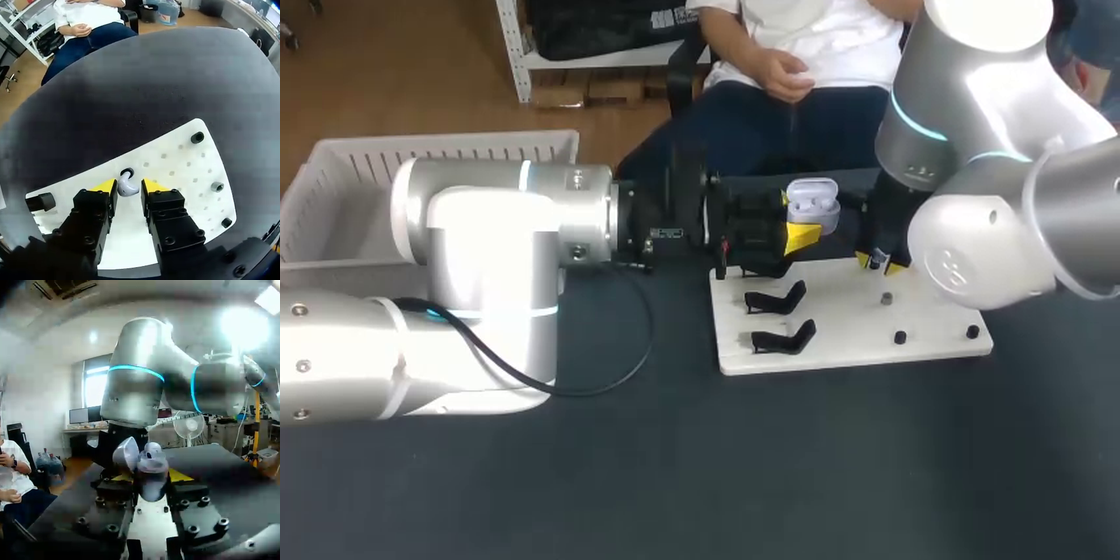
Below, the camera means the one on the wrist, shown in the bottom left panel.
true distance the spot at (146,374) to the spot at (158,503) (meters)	0.28
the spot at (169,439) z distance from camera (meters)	2.61
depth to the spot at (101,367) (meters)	2.94
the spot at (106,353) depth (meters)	2.75
